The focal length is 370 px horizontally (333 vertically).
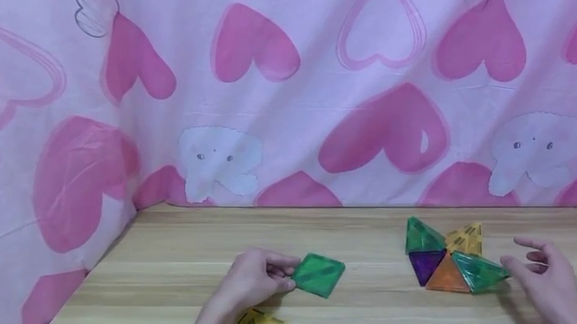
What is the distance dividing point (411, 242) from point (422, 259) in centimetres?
4.8

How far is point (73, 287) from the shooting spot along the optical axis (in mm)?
675

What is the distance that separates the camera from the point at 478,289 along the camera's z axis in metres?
0.552

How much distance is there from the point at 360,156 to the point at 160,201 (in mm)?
436

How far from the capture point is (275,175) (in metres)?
0.761

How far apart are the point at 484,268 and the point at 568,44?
17.06 inches

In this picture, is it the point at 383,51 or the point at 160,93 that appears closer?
the point at 383,51

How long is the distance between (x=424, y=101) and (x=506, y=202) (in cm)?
30.4

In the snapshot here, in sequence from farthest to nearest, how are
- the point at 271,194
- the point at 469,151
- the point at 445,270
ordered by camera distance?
the point at 271,194 → the point at 469,151 → the point at 445,270

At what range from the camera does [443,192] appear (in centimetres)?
71.5

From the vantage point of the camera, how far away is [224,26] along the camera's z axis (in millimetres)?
607

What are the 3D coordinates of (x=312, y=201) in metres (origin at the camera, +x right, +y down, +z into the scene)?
(0.050, 0.090, 0.776)

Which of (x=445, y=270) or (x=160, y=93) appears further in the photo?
(x=160, y=93)

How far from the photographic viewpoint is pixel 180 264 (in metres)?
0.677

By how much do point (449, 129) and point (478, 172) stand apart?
12.5 cm

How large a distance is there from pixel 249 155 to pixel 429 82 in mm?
369

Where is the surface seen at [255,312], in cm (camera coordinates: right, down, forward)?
(-4.6, 25.1, 58.8)

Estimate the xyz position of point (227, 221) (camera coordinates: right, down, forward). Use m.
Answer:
(-0.116, 0.130, 0.778)

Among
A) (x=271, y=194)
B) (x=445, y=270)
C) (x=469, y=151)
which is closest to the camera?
(x=445, y=270)

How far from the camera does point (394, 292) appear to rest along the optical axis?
58.0cm

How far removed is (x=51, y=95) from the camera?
60.8cm

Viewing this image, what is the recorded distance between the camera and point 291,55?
0.605 meters

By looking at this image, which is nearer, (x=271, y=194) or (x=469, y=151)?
(x=469, y=151)
